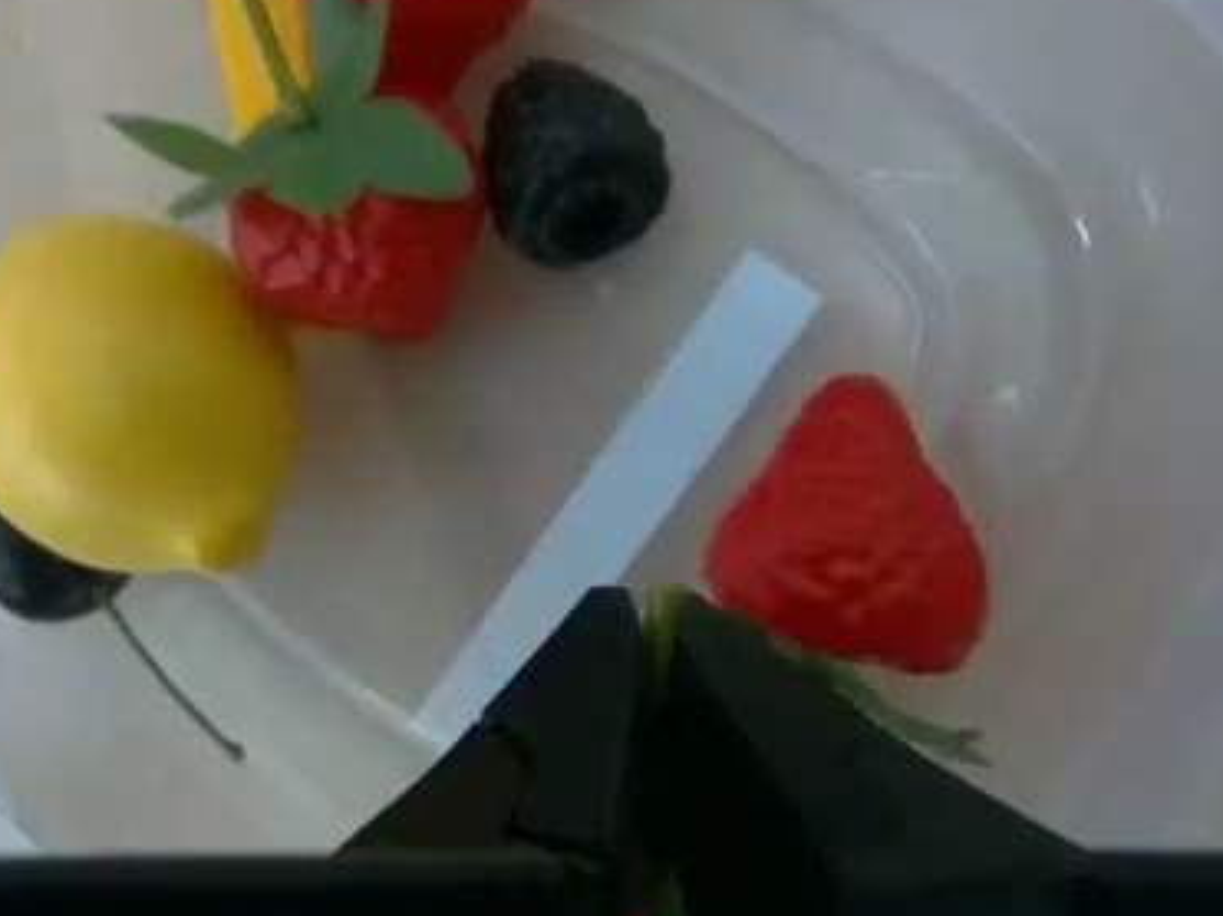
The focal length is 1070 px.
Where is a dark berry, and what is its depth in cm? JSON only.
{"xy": [578, 159], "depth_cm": 12.8}
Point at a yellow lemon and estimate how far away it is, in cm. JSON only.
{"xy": [120, 393], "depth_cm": 12.3}
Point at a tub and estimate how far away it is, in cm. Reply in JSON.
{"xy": [1198, 238], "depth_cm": 13.1}
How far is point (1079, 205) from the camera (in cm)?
13.5
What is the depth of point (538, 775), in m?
0.067
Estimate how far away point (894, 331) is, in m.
0.140
